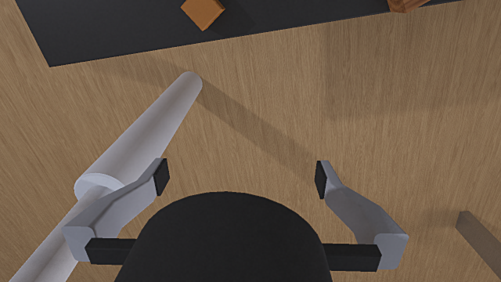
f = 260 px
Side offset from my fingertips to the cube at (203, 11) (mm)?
left 49 mm
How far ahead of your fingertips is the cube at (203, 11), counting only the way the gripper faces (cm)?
16.7 cm
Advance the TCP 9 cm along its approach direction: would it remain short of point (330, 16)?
yep
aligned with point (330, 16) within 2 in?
nope
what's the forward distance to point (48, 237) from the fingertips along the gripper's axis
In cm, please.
8.2 cm
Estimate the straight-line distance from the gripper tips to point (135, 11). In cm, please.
25.5 cm
